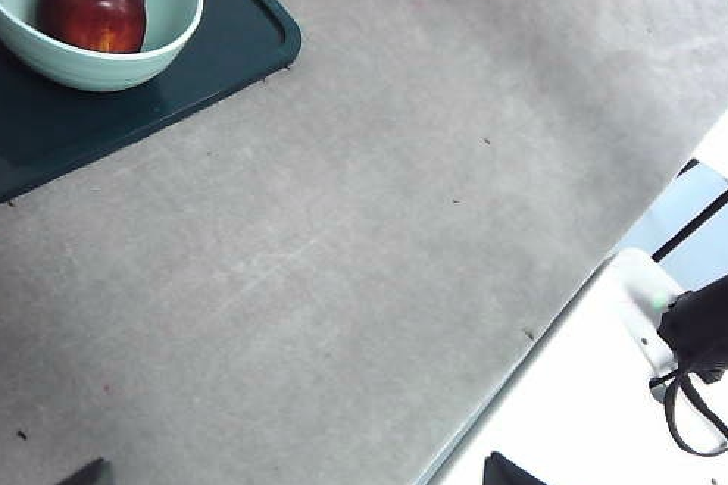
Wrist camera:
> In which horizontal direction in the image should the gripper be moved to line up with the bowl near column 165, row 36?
Left
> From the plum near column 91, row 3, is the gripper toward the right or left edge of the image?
Right
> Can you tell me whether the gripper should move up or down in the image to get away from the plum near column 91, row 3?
Down
